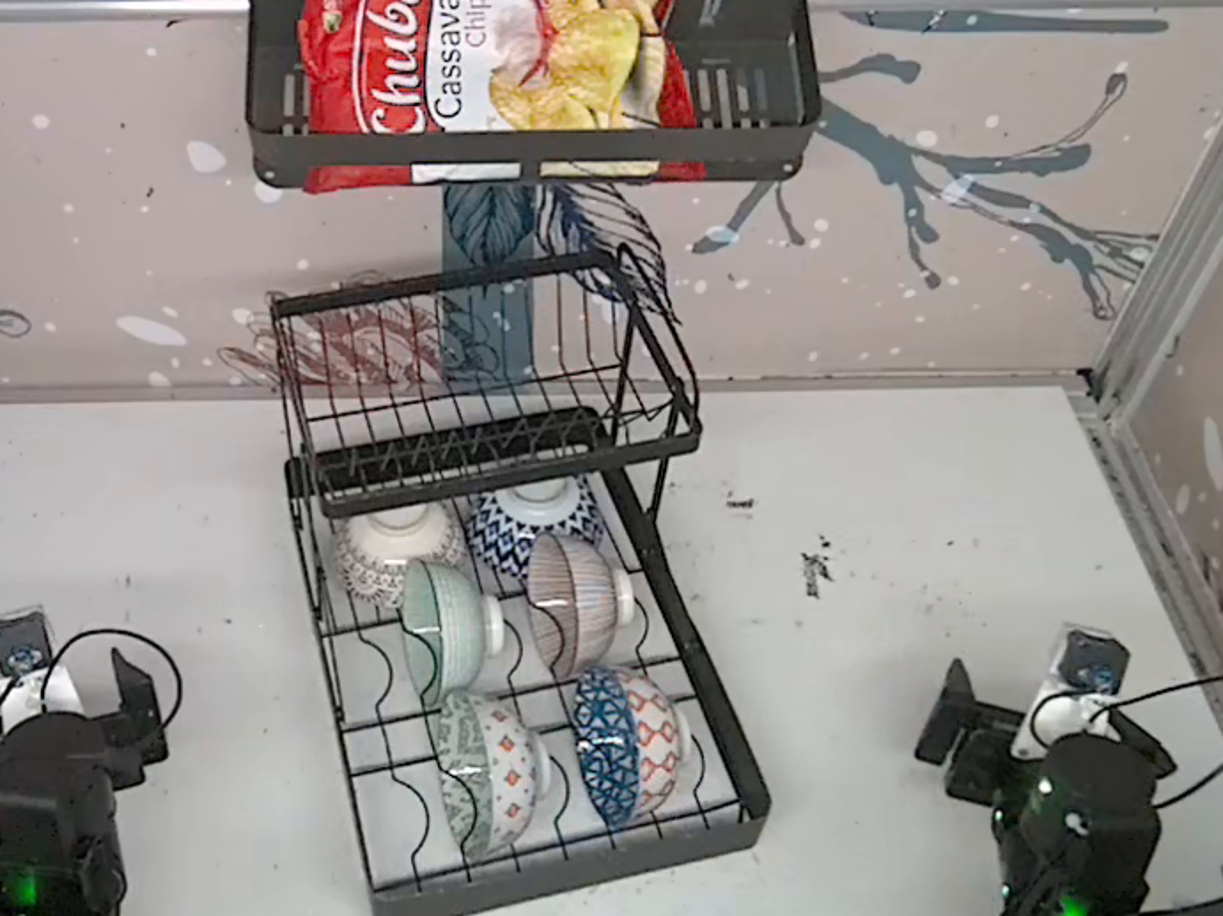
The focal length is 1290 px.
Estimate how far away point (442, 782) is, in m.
0.959
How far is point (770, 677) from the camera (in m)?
1.048
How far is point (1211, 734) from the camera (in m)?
1.006
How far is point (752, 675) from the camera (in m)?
1.048
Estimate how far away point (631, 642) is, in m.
1.011
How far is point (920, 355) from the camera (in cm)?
125.7
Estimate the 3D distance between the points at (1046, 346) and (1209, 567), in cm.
25.2
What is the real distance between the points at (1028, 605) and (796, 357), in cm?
32.5
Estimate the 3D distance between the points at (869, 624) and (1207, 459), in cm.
35.4
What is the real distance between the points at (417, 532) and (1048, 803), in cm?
49.3
